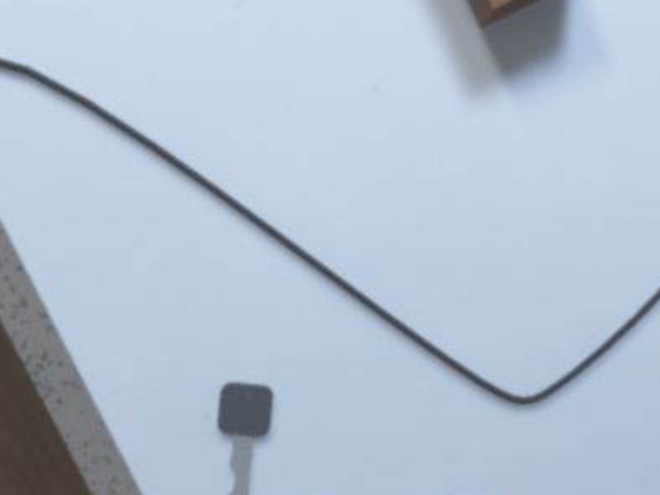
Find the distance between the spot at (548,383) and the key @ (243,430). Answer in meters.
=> 0.127 meters
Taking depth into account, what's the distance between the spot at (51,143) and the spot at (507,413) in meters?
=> 0.210 meters
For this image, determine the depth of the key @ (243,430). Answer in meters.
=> 0.298 meters
